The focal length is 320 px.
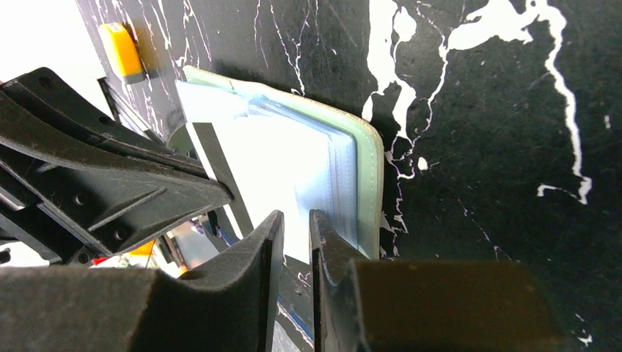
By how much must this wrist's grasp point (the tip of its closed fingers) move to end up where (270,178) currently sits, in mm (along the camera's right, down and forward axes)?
(-13, -18, 15)

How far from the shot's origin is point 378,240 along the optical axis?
13.5 cm

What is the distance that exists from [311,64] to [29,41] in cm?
58.1

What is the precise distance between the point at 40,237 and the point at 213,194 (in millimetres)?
92

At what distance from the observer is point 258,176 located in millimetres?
170

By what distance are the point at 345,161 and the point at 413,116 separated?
0.031 metres

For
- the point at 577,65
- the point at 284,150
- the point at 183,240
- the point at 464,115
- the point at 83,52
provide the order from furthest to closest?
the point at 183,240, the point at 83,52, the point at 284,150, the point at 464,115, the point at 577,65

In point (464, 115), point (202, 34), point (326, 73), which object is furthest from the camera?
point (202, 34)

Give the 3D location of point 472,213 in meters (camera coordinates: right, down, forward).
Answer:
(0.051, 0.011, 0.099)

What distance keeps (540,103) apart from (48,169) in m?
0.206

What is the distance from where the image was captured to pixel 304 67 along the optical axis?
0.433 ft

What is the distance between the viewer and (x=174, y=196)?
0.585 ft

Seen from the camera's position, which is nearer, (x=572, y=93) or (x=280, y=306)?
(x=572, y=93)

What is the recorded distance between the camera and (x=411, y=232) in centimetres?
12.4

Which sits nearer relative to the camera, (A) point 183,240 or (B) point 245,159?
(B) point 245,159

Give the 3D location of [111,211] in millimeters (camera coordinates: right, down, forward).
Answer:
(-112, 18, 177)

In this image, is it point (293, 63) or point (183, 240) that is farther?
point (183, 240)

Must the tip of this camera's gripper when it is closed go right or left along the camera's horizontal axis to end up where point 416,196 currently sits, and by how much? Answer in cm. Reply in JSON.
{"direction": "right", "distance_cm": 4.6}

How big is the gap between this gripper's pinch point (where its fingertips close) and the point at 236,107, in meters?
0.060

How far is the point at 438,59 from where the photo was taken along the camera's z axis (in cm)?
8.7

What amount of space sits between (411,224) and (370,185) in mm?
22

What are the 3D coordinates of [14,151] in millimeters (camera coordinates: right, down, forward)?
(-142, -13, 150)

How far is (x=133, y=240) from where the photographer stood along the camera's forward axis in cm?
18.9

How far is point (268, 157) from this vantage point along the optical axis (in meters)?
0.156

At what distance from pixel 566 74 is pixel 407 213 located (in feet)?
0.220

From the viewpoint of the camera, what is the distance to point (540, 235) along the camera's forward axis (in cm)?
8.6

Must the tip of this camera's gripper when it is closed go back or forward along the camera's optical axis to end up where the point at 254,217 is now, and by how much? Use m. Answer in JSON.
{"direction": "forward", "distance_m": 0.045}
